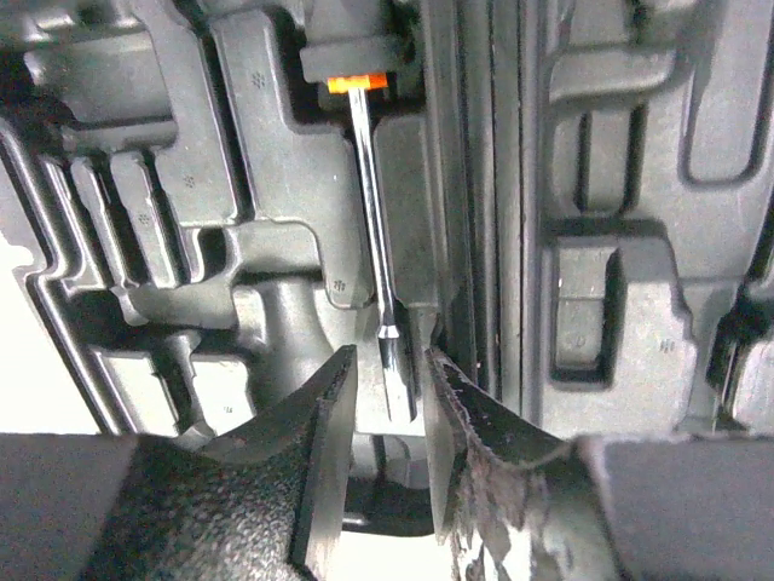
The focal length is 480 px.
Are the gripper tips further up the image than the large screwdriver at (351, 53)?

no

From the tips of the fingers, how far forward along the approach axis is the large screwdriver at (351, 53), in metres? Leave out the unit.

0.025

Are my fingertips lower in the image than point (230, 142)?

yes

